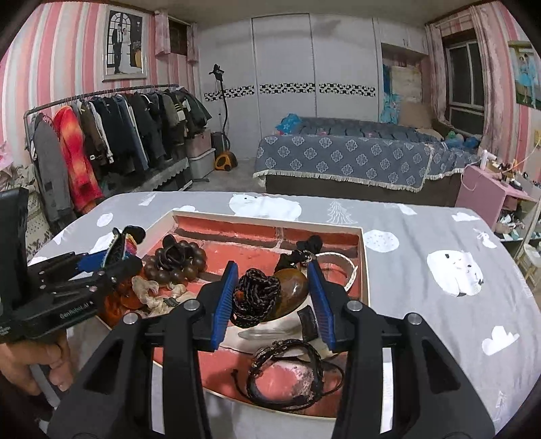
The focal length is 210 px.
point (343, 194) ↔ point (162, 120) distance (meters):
1.79
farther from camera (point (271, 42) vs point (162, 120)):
point (271, 42)
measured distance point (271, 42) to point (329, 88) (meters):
1.21
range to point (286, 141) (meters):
1.33
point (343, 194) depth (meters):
1.40
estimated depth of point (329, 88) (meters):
2.69
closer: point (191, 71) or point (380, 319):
point (380, 319)
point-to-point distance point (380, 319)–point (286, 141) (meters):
1.37
